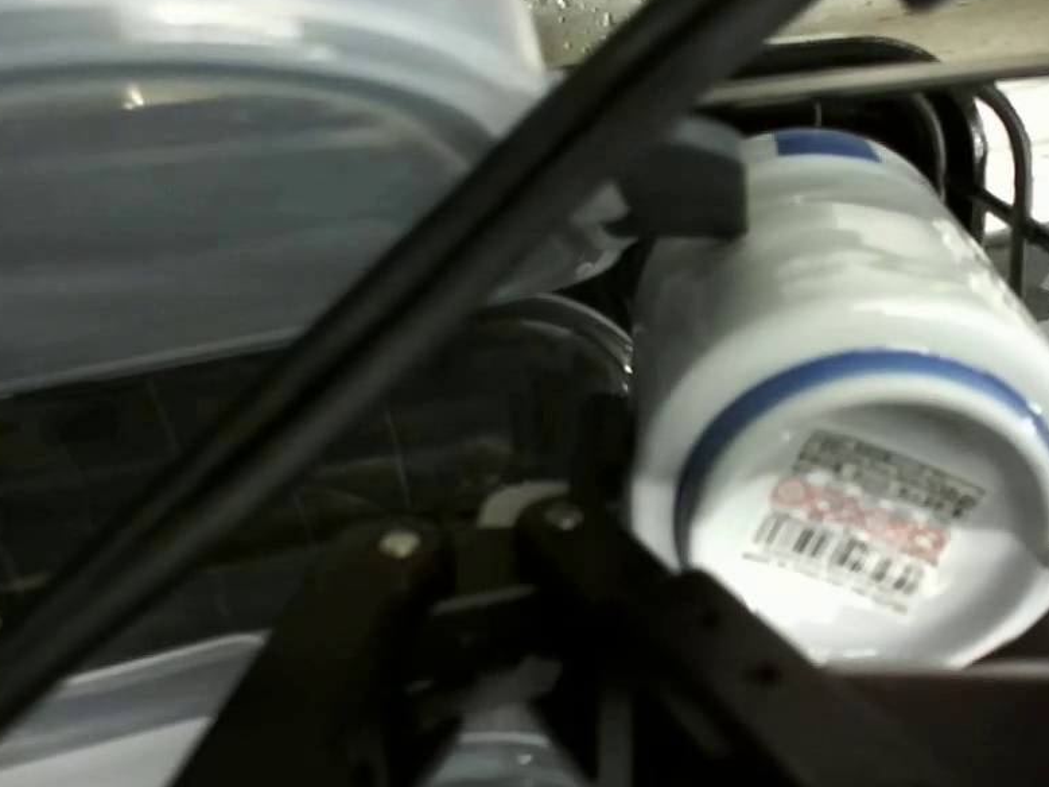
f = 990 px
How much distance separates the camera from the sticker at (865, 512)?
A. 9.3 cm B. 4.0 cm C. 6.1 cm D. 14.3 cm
D
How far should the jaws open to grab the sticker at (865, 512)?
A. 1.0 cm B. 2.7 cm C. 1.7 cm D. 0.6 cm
B
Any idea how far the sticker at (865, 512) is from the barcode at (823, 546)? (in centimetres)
0.8 cm
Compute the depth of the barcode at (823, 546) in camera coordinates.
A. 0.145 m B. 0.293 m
A
